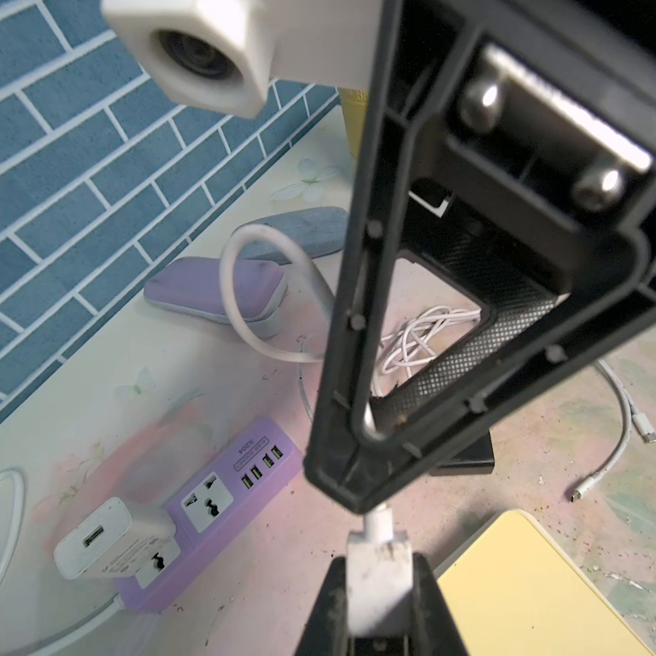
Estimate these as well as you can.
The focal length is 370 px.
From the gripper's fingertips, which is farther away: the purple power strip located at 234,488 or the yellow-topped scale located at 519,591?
the purple power strip
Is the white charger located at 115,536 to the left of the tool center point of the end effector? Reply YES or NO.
YES
